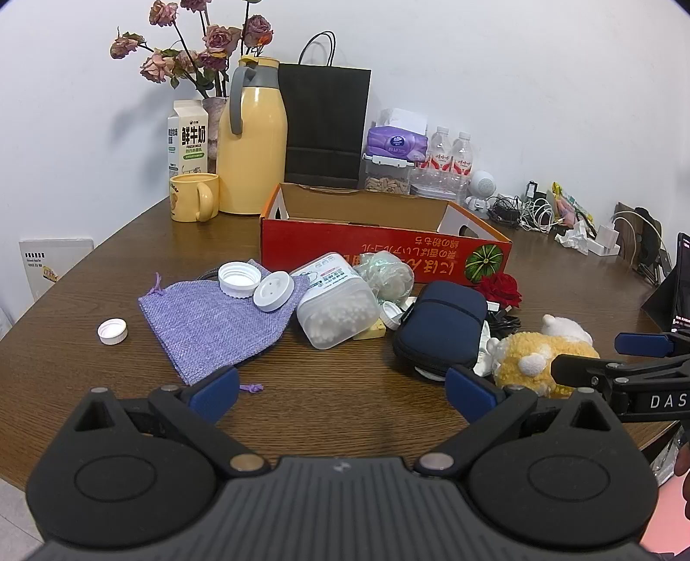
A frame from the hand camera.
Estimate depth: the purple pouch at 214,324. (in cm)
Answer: 24.2
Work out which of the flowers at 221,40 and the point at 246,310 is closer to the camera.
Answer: point at 246,310
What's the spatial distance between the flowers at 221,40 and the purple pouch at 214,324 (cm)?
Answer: 55.8
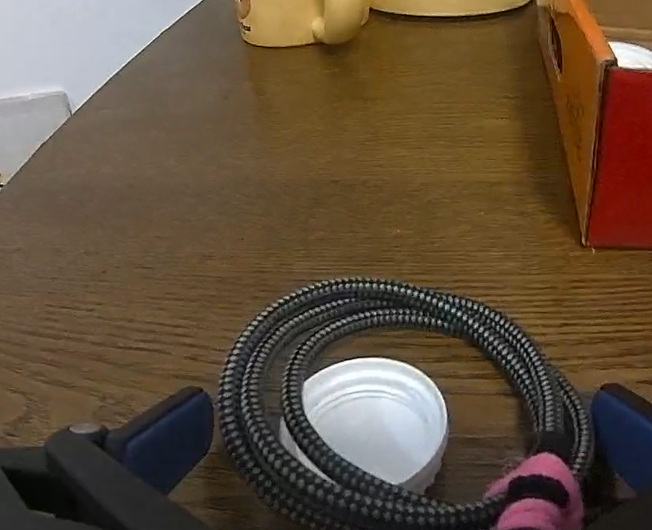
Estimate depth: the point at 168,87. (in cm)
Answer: 35.9
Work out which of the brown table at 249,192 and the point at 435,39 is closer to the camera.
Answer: brown table at 249,192
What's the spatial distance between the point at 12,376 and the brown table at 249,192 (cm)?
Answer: 12.5
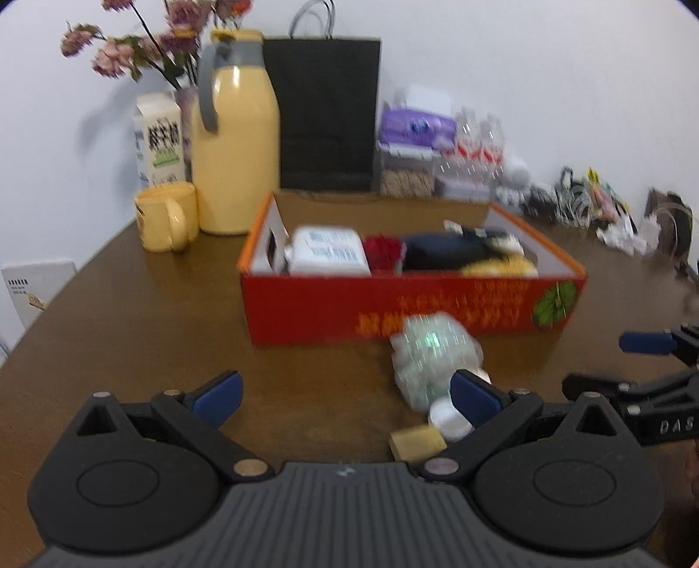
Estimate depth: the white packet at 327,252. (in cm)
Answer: 25.9
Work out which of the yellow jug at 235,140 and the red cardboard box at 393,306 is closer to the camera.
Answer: red cardboard box
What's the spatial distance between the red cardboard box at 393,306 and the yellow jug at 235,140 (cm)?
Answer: 32.2
